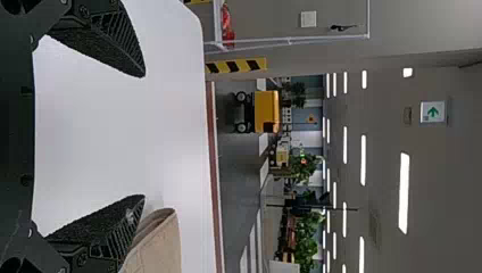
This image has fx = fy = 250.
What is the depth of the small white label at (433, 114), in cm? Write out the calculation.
Real size ≈ 23.0 cm
Edges: (433, 101), (433, 122)
Size in pixels = 122 − 101 = 21 px
Depth = focal length × real size / size in pixels = 250 × 23.0 / 21 = 273.8 cm
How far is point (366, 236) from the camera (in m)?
6.067
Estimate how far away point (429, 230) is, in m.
3.257
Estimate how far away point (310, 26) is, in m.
2.048
